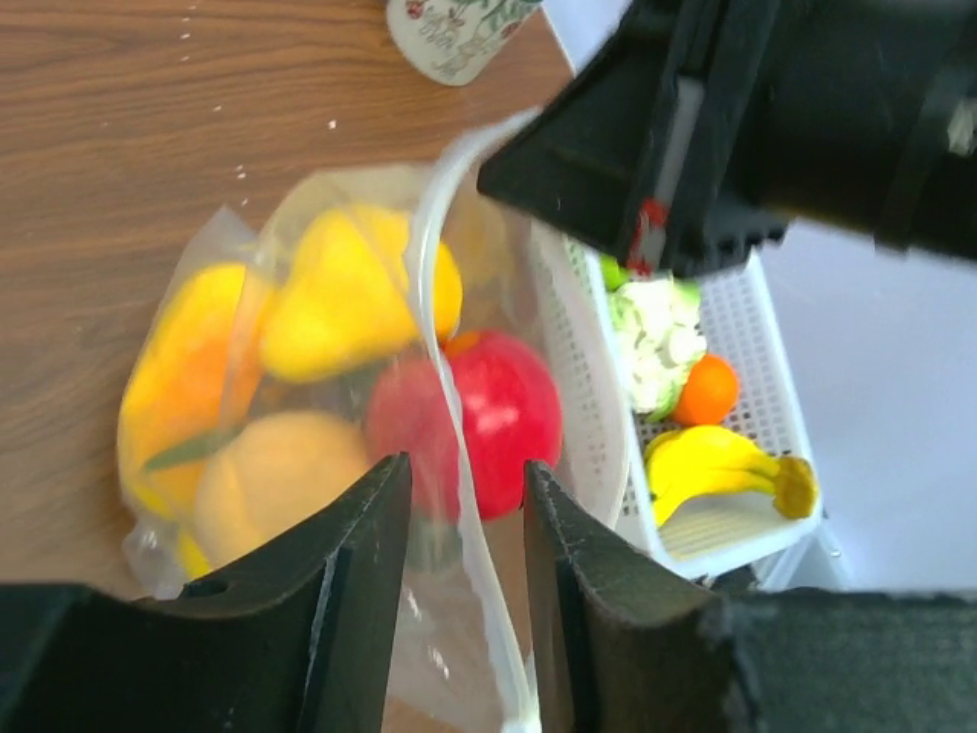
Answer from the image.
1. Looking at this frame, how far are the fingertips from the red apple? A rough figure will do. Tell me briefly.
Around 0.08 m, I'd say.
